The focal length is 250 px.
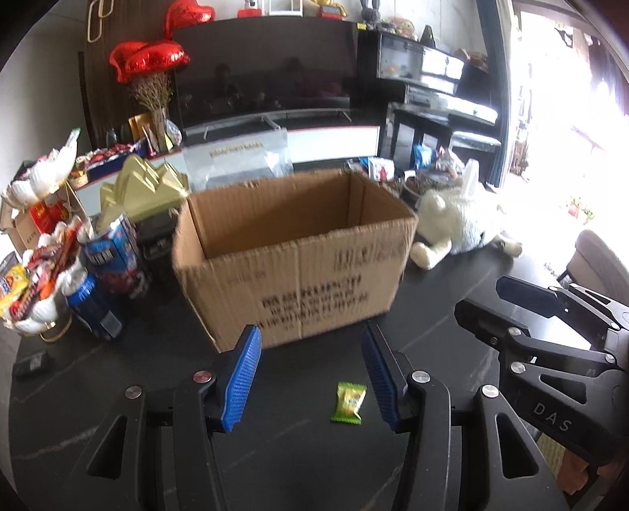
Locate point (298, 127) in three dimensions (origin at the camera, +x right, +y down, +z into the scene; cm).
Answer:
(-9.2, -75.1, 130.2)

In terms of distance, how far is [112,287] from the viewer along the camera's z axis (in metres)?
0.291

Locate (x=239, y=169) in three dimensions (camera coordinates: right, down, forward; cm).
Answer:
(-14.2, -16.7, 43.7)

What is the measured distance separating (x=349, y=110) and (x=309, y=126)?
0.473 metres

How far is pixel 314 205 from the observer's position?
34.5 centimetres

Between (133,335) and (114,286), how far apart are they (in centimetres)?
8.4

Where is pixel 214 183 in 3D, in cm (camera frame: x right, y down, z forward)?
(-19.2, -14.1, 43.2)

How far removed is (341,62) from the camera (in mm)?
1291

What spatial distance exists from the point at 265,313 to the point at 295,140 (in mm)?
1283

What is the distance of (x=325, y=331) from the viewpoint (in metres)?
0.300

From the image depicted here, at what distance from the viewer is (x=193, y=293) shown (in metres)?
0.184

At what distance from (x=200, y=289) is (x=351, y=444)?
8.45 inches

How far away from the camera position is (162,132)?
1.091m

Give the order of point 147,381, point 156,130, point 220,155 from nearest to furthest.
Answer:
1. point 147,381
2. point 220,155
3. point 156,130

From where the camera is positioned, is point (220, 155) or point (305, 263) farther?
point (220, 155)

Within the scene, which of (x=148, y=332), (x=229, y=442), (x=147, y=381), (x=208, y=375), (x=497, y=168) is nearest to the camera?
(x=208, y=375)

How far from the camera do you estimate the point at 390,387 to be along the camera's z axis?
0.238 feet

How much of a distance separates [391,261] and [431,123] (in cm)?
177.2

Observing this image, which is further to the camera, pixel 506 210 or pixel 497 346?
pixel 506 210

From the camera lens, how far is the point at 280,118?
4.751ft

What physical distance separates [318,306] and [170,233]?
0.263 m

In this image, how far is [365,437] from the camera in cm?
20.3

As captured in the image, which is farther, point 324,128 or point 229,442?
point 324,128
